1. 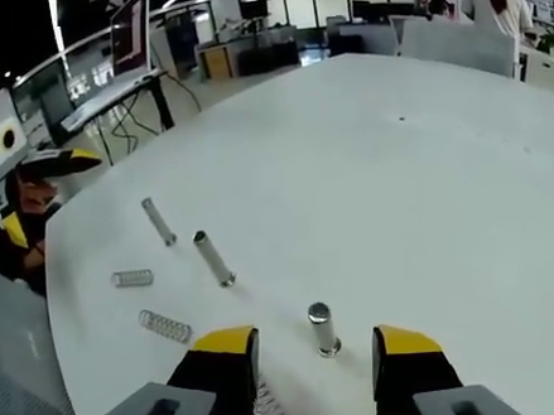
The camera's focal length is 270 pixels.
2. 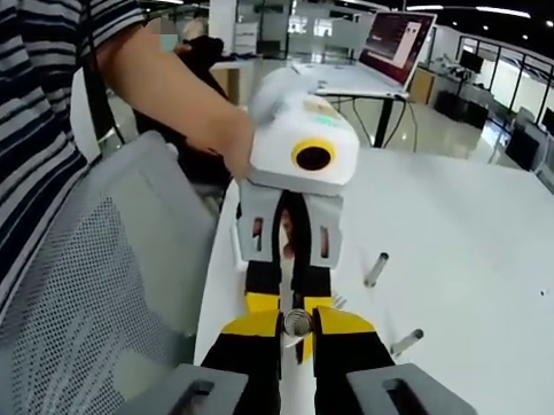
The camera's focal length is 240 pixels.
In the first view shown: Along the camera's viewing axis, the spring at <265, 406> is 137 millimeters out.
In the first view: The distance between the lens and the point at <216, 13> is 4412 millimeters.
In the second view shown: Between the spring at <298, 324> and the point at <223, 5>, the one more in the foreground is the spring at <298, 324>.
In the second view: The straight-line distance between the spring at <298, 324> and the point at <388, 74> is 700 millimeters.
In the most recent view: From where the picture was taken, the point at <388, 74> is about 566 millimeters away.
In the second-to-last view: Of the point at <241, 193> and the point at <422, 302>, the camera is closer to the point at <422, 302>.
